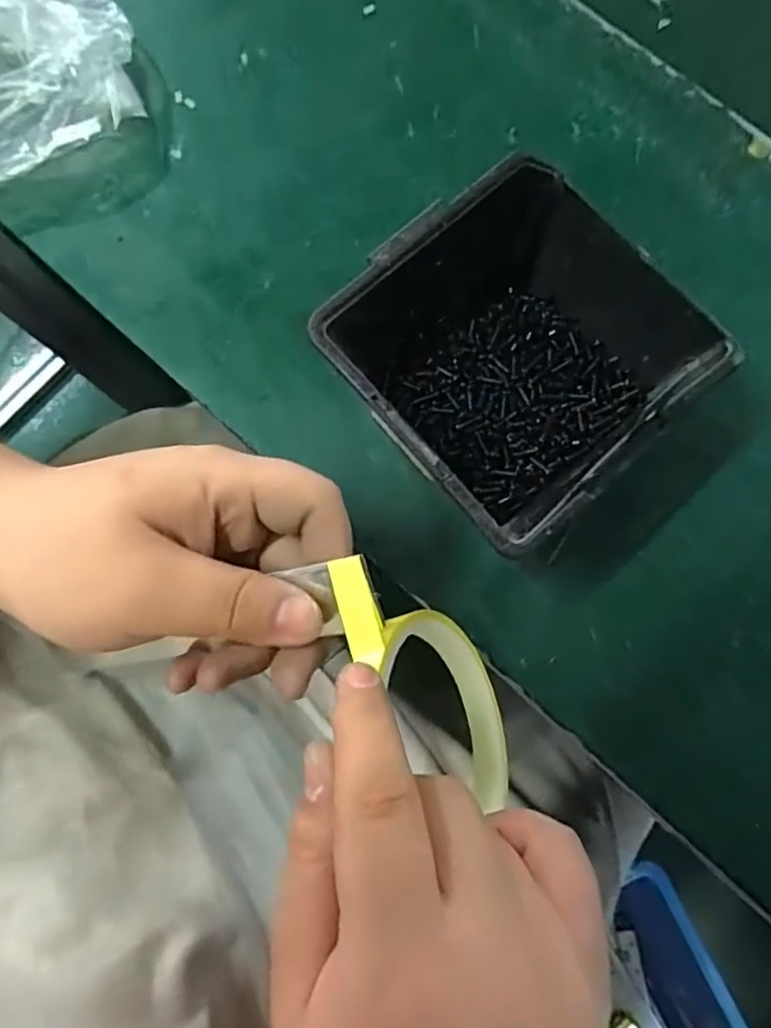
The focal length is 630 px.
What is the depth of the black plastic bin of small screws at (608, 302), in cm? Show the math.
Opposite edges: (399, 229), (633, 463)
Real size: about 13.7 cm
Size in the image = sqrt((633 - 399)^2 + (463 - 229)^2) = 331 px
Depth = focal length * real size / size in the image = 630 * 13.7 / 331 = 26.1 cm
